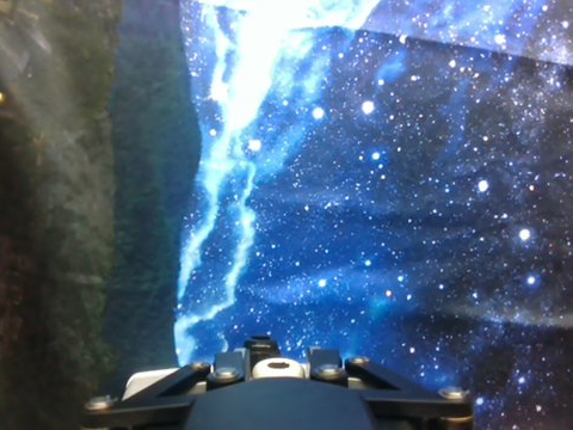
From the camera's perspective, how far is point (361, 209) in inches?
17.30

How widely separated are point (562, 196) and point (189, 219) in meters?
0.278

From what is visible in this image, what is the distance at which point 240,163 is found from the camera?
430mm

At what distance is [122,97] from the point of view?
413 millimetres

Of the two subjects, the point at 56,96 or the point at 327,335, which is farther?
the point at 327,335

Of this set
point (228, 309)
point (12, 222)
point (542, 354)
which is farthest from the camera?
point (542, 354)

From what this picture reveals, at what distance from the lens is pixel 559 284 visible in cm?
46.0

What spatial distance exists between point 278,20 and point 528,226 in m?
0.238

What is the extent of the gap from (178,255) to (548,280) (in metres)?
0.276

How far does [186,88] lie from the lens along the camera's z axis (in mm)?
422

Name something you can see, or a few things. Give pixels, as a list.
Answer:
- handle [276,369]

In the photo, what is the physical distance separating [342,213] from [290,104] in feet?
0.284

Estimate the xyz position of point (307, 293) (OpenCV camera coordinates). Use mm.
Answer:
(17, 56, 439)

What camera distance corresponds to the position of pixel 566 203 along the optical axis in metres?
0.456

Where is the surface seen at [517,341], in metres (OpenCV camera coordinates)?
(0.176, 0.095, 0.459)

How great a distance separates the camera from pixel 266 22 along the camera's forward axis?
0.424 m

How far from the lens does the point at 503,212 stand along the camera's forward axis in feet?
1.476

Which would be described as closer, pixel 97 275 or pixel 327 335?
pixel 97 275
